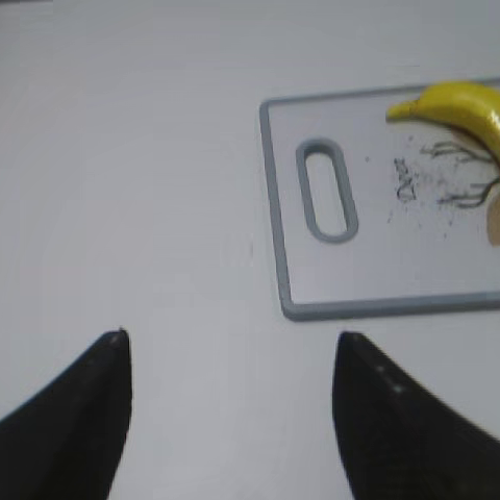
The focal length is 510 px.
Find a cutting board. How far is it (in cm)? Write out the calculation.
Location: (376, 234)
Opposite edges: (270, 209), (497, 195)
Size in the image = sqrt((497 - 270)^2 + (209 - 195)^2) = 227 px
Actual size: about 17.9 cm
Distance = focal length * actual size / size in the image = 510 * 17.9 / 227 = 40.2 cm
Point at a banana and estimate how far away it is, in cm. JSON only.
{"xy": [475, 108], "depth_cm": 42.6}
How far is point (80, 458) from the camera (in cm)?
8.5
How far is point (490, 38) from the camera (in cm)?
52.9
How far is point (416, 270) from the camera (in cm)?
37.7
